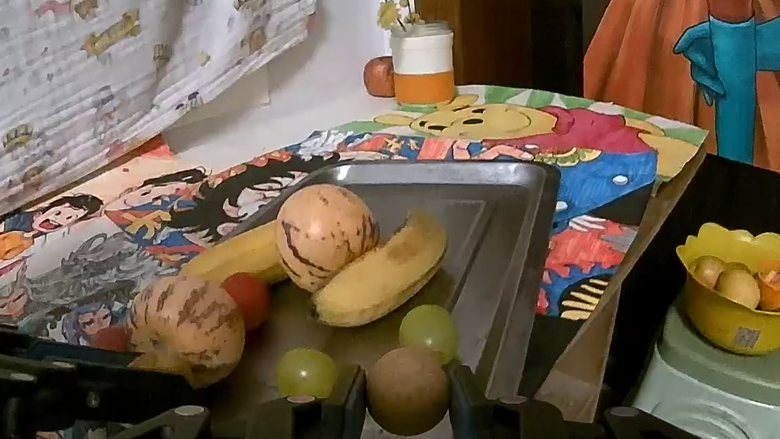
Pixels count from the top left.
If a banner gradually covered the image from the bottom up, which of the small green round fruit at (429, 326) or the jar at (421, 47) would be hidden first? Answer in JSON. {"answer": "the small green round fruit"}
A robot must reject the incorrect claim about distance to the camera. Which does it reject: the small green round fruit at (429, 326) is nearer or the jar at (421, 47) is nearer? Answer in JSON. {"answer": "the jar is nearer"}
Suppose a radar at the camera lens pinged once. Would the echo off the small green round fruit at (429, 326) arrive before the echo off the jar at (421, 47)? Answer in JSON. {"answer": "yes"}
